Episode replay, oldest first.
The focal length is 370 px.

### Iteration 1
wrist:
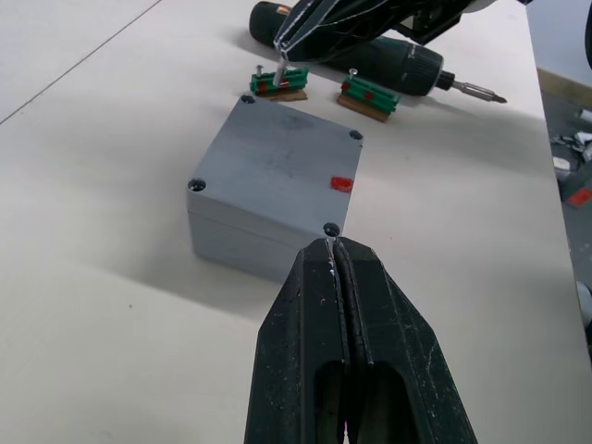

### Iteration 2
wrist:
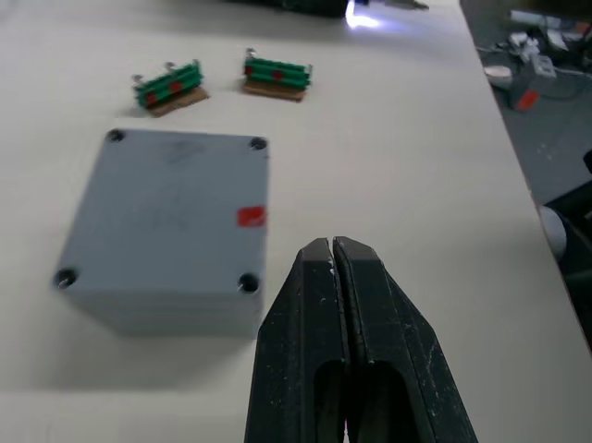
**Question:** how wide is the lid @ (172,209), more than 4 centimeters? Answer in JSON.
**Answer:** {"estimate": true}

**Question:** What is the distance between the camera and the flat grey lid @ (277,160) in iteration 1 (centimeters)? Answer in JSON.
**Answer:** {"estimate_cm": 17.2}

